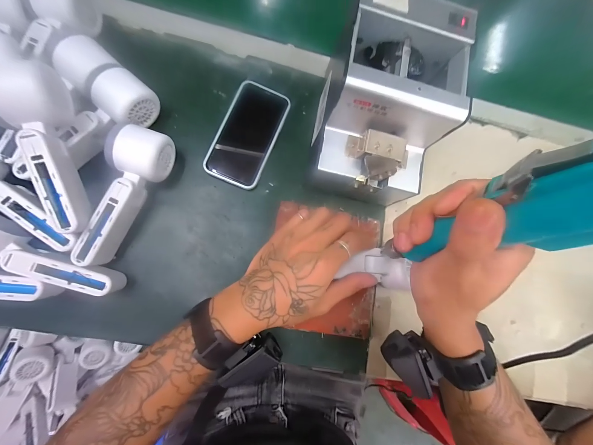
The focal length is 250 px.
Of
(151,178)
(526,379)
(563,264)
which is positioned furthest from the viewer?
(563,264)

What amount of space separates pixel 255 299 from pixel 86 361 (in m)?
0.553

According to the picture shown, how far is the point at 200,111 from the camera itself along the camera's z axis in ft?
1.138

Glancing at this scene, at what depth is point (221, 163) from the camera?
0.334 metres

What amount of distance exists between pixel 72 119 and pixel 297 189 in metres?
0.266

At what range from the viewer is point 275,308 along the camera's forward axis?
9.47 inches

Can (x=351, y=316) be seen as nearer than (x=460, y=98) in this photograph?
No

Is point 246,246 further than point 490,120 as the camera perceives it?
No

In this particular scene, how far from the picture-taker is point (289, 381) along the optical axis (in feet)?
1.358

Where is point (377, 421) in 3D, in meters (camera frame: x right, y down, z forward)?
(0.316, 0.772, 0.977)

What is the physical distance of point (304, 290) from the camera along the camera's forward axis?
23.6 centimetres

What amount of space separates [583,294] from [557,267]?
61 mm

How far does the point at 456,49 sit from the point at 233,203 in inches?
11.82

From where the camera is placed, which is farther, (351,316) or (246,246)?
(246,246)

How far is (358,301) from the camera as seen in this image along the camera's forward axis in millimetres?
299

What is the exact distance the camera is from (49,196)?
0.812 ft

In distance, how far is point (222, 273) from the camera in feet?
1.071

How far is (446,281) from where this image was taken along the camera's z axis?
17.7 cm

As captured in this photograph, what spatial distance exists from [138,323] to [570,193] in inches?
15.36

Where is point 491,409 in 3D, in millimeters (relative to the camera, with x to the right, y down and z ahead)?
(174, 167, 224)

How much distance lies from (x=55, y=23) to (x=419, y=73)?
42.2 centimetres

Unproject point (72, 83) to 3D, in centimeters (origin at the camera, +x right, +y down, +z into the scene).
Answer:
(-25.4, -15.7, 28.5)

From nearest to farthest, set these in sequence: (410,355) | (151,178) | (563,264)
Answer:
1. (410,355)
2. (151,178)
3. (563,264)
